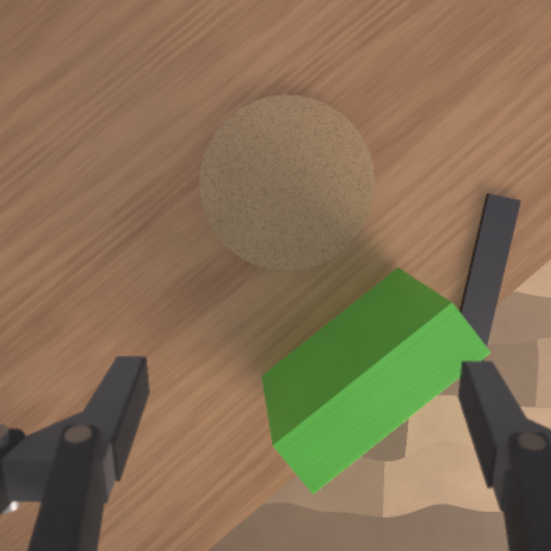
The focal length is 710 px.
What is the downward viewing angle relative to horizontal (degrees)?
80°
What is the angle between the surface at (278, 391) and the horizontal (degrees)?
90°
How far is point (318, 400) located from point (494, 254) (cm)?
14.8cm
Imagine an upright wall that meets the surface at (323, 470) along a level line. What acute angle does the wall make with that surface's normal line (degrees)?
0°
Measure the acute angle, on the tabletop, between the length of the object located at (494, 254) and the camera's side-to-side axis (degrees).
78°
